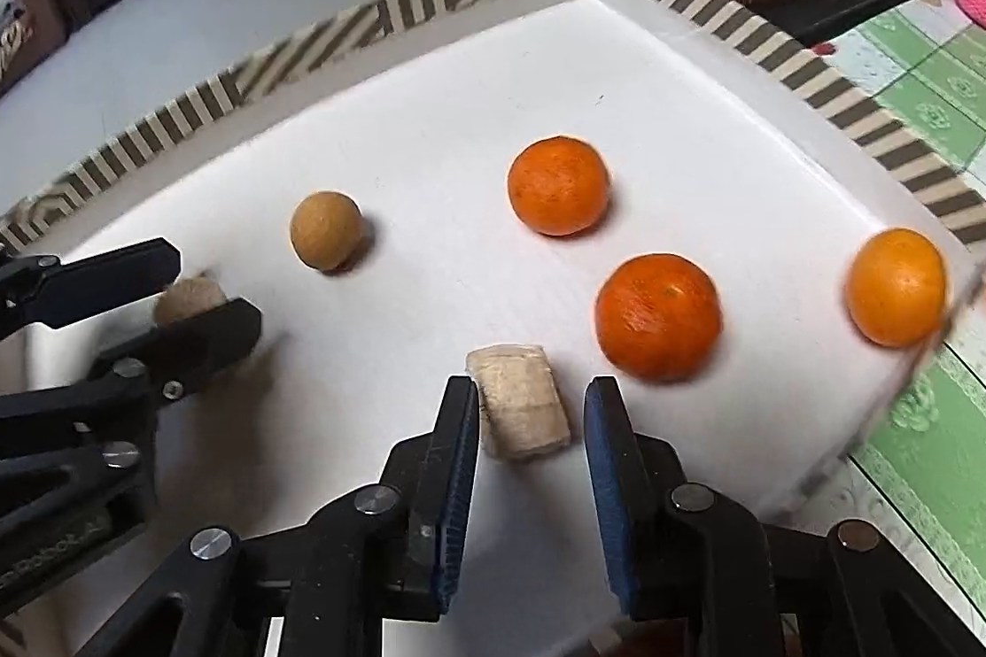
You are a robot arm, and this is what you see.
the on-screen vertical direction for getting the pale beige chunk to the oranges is up
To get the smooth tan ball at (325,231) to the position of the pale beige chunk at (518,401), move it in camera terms 6 centimeters to the right, 4 centimeters down and 4 centimeters back.
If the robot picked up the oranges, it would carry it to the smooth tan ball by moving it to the left in the frame.
